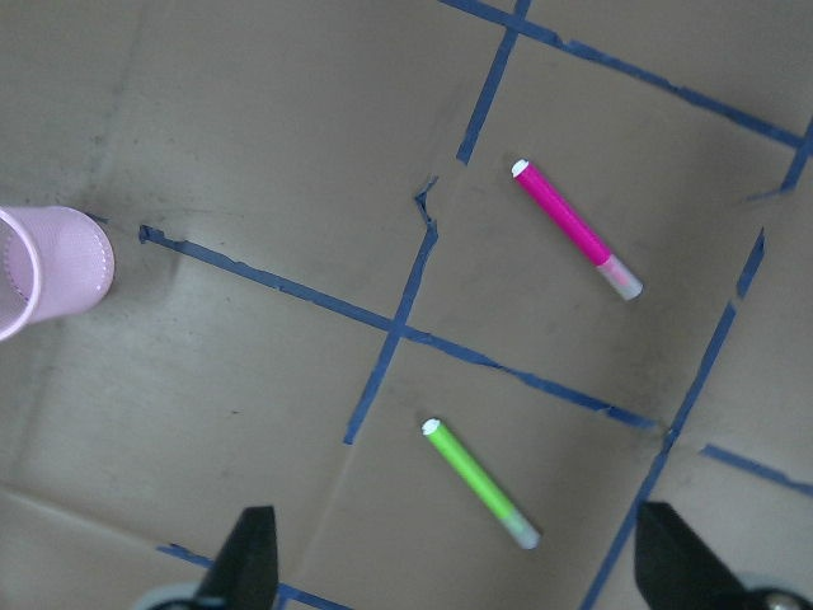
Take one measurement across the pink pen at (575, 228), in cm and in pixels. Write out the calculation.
Actual span ≈ 13.6 cm
Edge pixels: (516, 163), (636, 295)
Span in pixels = √((636 − 516)² + (295 − 163)²) = 178 px
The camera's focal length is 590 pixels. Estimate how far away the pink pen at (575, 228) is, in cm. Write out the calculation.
Depth = focal length × actual span / span in pixels = 590 × 13.6 / 178 = 45.1 cm
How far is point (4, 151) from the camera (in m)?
0.43
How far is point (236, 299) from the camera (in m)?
0.45
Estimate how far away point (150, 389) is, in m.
0.46
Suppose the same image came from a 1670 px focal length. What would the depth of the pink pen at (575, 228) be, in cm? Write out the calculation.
Depth = focal length × actual span / span in pixels = 1670 × 13.6 / 178 = 127.6 cm
